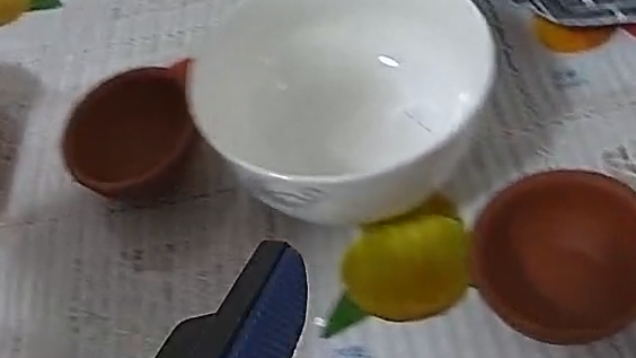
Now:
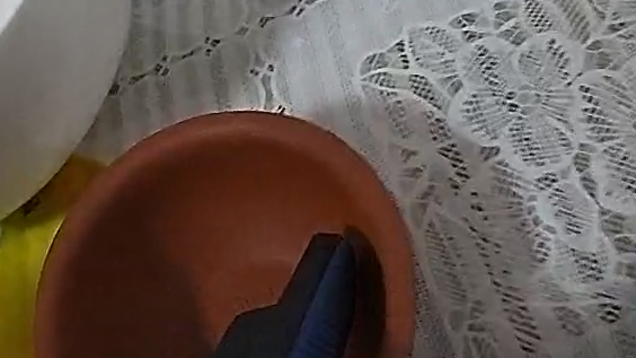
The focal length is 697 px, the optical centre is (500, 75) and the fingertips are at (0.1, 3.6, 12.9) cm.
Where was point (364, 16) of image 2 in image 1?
[598, 131]
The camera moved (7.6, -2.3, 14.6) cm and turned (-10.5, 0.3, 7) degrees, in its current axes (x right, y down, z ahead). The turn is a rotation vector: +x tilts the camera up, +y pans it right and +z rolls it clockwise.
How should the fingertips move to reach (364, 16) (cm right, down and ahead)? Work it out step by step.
Match in image 1: (598, 131)
Lens distortion: small
Corrected for the turn = (598, 131) rotated by (10.5, -0.3, -7) degrees = (593, -9)
Parallax in x = 593 − 364 = 229 px
Pixels from centre = 593 − 500 = 93 px
Depth = (focal length × move right − pixels from centre × move ahead) ÷ parallax = (697 × 7.6 − 93 × 14.6) ÷ 229 = (5297.2 − 1357.8) ÷ 229 = 3939.4 ÷ 229 = 17.2 cm
Right of the camera = (x − centre x) × depth ÷ focal length = (364 − 500) × 17.2 ÷ 697 = -3.4 cm
Down from the camera = (y − centre y) × depth ÷ focal length = (16 − 75) × 17.2 ÷ 697 = -1.5 cm
Offset = (right, down, depth) − fingertips = (-3.4, -1.5, 17.2) − (0.1, 3.6, 12.9) = (-3.5, -5.1, 4.3) cm
Between the fingers? no
